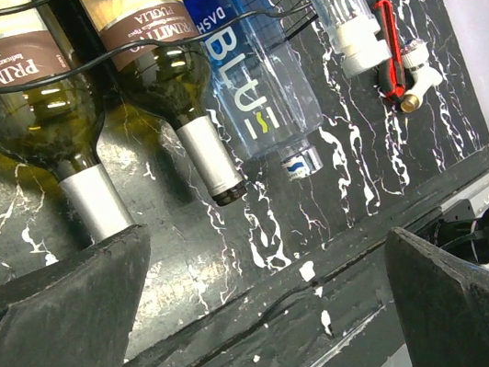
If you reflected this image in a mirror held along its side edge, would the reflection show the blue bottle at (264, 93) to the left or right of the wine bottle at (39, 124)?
Left
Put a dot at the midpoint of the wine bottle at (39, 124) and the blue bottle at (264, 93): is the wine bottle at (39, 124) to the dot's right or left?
Left
